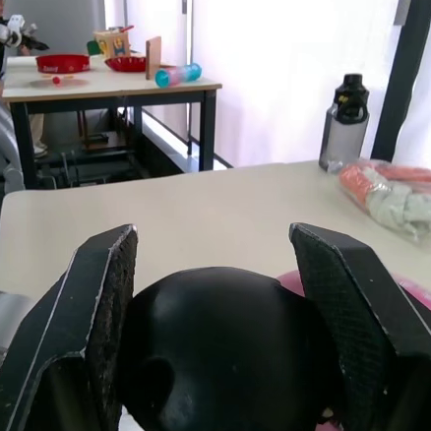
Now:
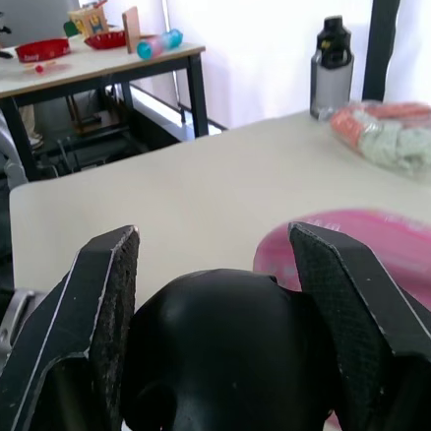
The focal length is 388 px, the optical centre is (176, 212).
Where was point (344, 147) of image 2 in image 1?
[351, 202]
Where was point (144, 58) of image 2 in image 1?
[160, 86]
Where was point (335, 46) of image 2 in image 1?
[352, 102]
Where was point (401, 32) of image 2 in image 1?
[417, 100]
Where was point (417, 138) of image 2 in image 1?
[426, 204]
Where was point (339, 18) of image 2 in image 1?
[360, 76]
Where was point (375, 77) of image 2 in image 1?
[386, 139]
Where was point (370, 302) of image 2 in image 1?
on the gripper
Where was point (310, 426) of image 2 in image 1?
on the gripper
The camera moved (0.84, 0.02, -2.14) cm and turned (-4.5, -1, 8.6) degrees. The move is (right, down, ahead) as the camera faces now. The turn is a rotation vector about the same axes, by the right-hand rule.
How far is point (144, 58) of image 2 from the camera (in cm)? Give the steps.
Match in image 1: (160, 86)
Lens distortion: small
Corrected for the turn = (160, 86) rotated by (4.5, 1, -8.6) degrees = (145, 55)
Parallax in y = 55 - 58 = -3 px, too small to triangulate
Depth ≈ 142.0 cm
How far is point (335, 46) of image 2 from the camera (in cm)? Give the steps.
Match in image 1: (352, 102)
Lens distortion: small
Corrected for the turn = (352, 102) rotated by (4.5, 1, -8.6) degrees = (344, 40)
Parallax in x = 344 - 335 = 9 px, too small to triangulate
Depth ≈ 75.7 cm
